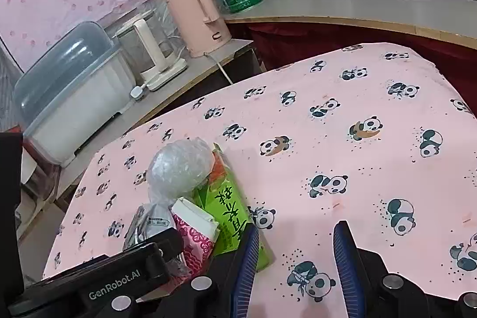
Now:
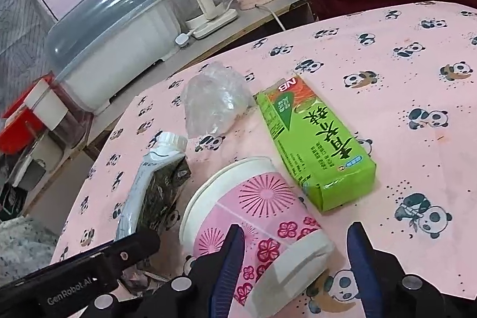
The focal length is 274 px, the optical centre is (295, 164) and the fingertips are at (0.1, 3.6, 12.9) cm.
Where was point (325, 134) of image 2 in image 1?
[229, 214]
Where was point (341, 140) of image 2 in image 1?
[239, 221]
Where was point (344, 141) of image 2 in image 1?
[241, 222]
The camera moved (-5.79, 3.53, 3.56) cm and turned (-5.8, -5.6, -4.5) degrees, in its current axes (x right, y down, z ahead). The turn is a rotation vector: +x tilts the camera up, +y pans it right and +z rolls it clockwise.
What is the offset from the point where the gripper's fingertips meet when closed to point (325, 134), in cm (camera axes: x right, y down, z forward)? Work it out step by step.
Same point in image 1: (229, 214)
Lens distortion: small
Without the rotation = (229, 214) rotated by (5.8, 5.6, 4.5) degrees = (255, 181)
Parallax in x = 255 - 325 = -70 px
Pixels from centre = 255 - 295 = -40 px
Depth = (focal length × move right - pixels from centre × move ahead) / parallax = (274 × (-5.79) - (-40) × 3.56) / (-70) = (-1586.46 - (-142.4)) / (-70) = -1444.06 / (-70) = 20.6 cm
Right of the camera = (x - centre x) × depth / focal length = (325 - 295) × 20.6 / 274 = 2.3 cm
Down from the camera = (y - centre y) × depth / focal length = (134 - 164) × 20.6 / 274 = -2.3 cm
From the fingertips = (right, down, depth) - fingertips = (2.3, -2.3, 20.6) - (0.1, 3.6, 12.9) = (2.2, -5.9, 7.7) cm
Would closing now pinch that exact spot? no
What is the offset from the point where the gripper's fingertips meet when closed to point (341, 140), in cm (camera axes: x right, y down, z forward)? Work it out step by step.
Same point in image 1: (239, 221)
Lens distortion: small
Without the rotation = (239, 221) rotated by (5.8, 5.6, 4.5) degrees = (264, 189)
Parallax in x = 264 - 341 = -77 px
Pixels from centre = 264 - 295 = -31 px
Depth = (focal length × move right - pixels from centre × move ahead) / parallax = (274 × (-5.79) - (-31) × 3.56) / (-77) = (-1586.46 - (-110.36)) / (-77) = -1476.1 / (-77) = 19.2 cm
Right of the camera = (x - centre x) × depth / focal length = (341 - 295) × 19.2 / 274 = 3.2 cm
Down from the camera = (y - centre y) × depth / focal length = (140 - 164) × 19.2 / 274 = -1.7 cm
From the fingertips = (right, down, depth) - fingertips = (3.2, -1.7, 19.2) - (0.1, 3.6, 12.9) = (3.1, -5.3, 6.3) cm
Would closing now pinch that exact spot? no
